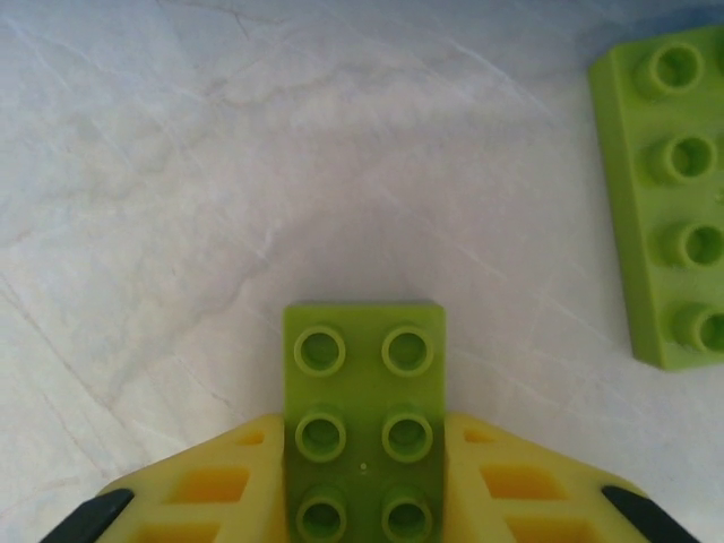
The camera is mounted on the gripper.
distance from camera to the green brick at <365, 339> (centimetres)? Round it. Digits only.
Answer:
8
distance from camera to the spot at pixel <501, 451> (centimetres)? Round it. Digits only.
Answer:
7
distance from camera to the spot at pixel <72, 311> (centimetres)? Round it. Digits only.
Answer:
10
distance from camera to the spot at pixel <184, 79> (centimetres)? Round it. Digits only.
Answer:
9
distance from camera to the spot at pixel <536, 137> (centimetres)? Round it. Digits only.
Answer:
9
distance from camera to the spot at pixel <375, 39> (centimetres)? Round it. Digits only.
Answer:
9
